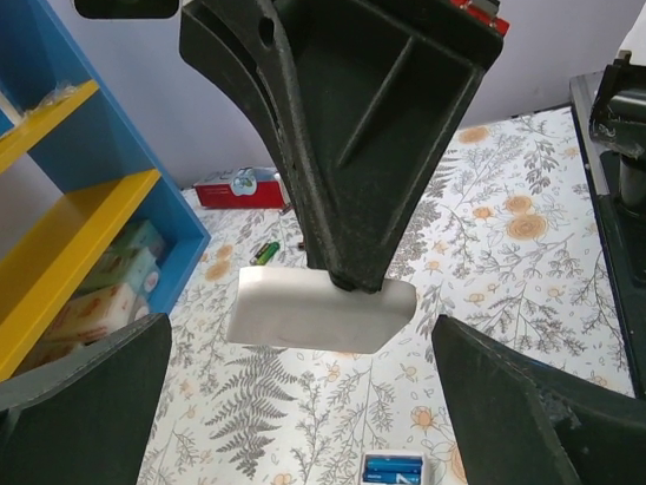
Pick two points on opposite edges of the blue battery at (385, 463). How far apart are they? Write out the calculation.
True size ~ 4.3 cm
Endpoints: (365, 463), (421, 465)
Size in pixels = sqrt((421 - 365)**2 + (465 - 463)**2) = 56 px
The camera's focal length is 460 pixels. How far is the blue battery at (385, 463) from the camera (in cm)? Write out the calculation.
Distance = focal length * true size / size in pixels = 460 * 4.3 / 56 = 35.3 cm
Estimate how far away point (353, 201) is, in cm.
12.4
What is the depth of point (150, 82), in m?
0.810
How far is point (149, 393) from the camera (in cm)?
12.8
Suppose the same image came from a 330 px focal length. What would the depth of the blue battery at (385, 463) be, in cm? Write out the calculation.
Distance = focal length * true size / size in pixels = 330 * 4.3 / 56 = 25.3 cm
